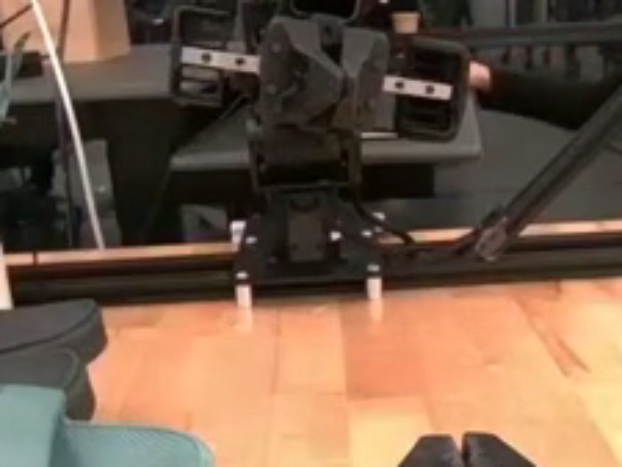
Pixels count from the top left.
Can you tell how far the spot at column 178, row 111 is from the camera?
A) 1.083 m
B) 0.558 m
A

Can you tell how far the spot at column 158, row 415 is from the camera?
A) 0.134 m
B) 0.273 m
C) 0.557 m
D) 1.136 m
C

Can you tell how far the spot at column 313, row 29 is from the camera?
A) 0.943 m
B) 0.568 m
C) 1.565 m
B

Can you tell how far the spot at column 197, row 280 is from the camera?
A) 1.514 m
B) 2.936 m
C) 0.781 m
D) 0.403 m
C

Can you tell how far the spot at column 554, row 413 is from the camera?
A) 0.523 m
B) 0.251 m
A

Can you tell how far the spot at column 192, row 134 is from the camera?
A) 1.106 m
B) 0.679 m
A

